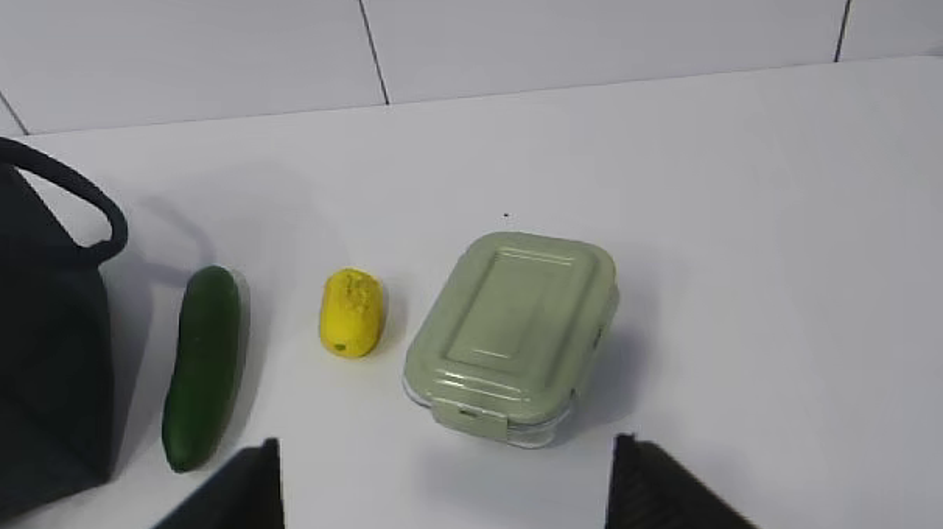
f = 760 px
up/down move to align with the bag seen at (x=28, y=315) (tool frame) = Down by 3.9 inches.
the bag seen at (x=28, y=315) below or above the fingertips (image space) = Above.
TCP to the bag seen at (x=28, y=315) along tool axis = 12.2 inches.
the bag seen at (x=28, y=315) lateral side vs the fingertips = Left.
